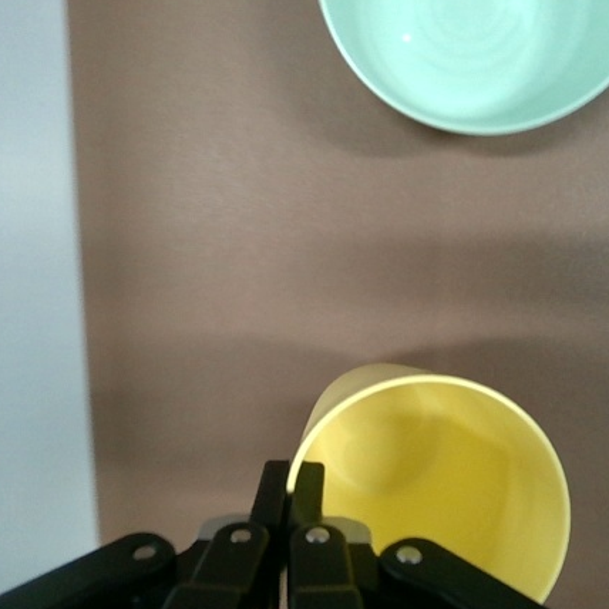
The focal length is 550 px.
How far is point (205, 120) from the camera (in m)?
0.242
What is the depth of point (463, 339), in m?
0.248
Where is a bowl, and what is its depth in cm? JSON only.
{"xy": [473, 44], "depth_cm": 22.9}
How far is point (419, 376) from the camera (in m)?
0.147
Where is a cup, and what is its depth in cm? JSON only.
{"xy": [434, 457], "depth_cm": 23.1}
